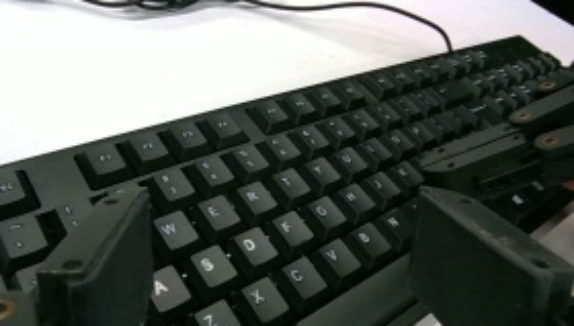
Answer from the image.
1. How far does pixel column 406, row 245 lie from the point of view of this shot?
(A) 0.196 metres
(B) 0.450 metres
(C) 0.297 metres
(A) 0.196 metres
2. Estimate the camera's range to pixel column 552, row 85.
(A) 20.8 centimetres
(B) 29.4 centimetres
(A) 20.8 centimetres
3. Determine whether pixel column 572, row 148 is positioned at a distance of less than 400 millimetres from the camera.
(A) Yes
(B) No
(A) Yes
